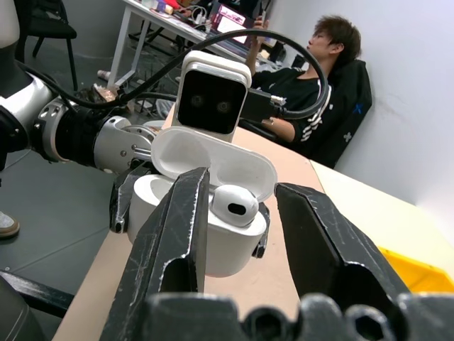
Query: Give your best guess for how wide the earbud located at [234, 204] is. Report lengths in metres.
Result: 0.018
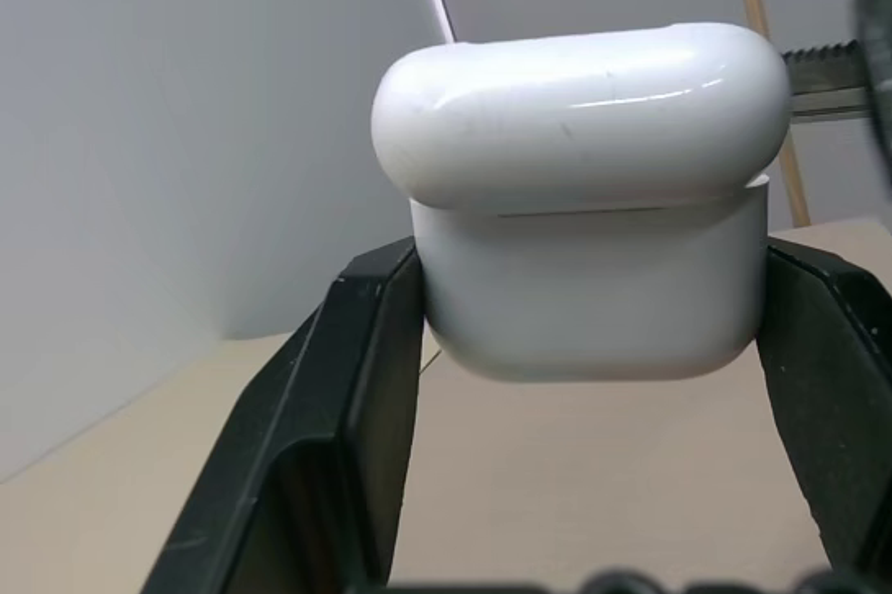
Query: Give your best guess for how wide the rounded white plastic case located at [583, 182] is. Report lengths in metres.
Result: 0.045
